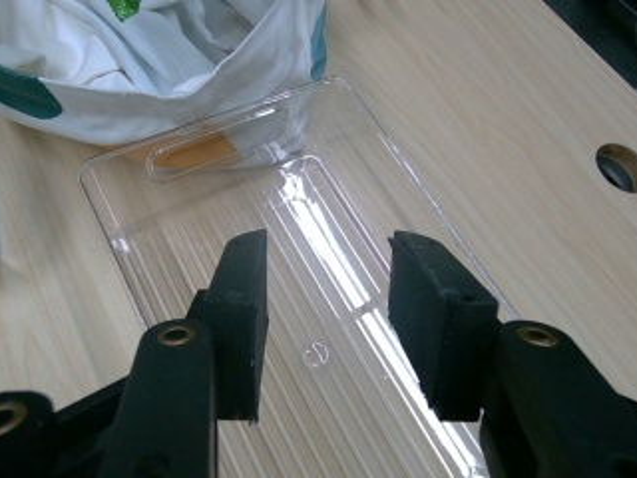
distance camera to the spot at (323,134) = 0.327m
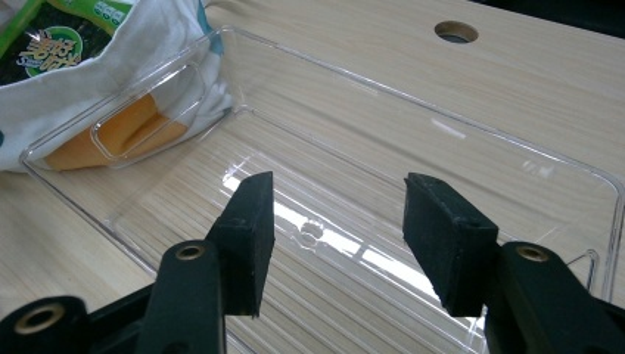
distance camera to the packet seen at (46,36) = 0.260m
